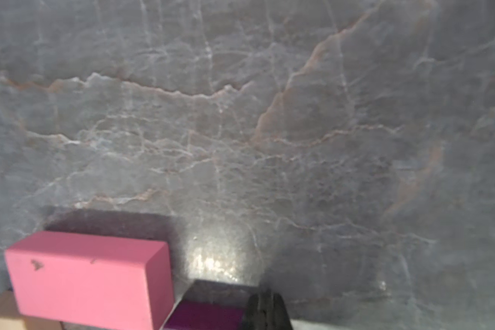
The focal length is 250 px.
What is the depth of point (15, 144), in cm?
10.2
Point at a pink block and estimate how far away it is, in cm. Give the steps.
Pixel: (98, 281)
Endpoints: (9, 275), (172, 290)
Apparent span = sqrt((172 - 9)**2 + (290 - 275)**2) = 164 px
Actual span ~ 6.3 cm
Depth = focal length * actual span / apparent span = 250 * 6.3 / 164 = 9.6 cm
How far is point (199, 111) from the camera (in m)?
0.085
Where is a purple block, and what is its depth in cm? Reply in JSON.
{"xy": [201, 327], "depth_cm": 9.2}
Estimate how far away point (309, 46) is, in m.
0.075
